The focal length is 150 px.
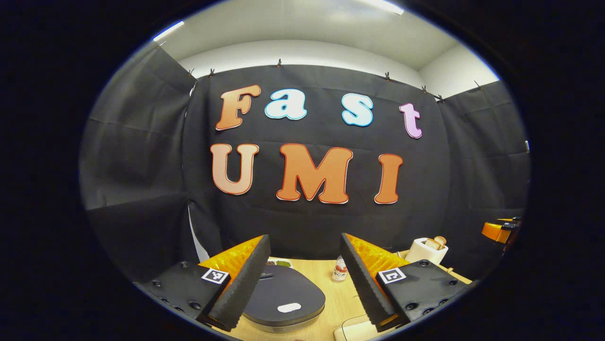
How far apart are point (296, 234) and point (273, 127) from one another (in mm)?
631

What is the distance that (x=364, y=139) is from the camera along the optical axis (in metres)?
0.717

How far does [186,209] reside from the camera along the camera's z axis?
2.489ft

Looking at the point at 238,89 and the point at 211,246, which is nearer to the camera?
the point at 238,89

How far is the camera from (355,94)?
0.725m

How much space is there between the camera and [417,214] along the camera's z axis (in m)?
0.707

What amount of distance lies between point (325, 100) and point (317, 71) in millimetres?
260

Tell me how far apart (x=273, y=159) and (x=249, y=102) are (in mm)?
408

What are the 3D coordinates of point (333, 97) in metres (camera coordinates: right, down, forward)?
(0.164, -0.466, 0.724)

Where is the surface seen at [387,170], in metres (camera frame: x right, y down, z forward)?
(0.448, -0.010, 0.714)

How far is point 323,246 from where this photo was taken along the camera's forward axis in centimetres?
71.9

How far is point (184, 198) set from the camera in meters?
0.734

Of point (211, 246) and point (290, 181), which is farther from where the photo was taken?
point (211, 246)

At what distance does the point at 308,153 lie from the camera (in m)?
0.708

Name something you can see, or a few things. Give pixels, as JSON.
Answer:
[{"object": "rice cooker", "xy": [283, 303]}]

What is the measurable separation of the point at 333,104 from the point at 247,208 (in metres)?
0.781

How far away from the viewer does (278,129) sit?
0.722 meters
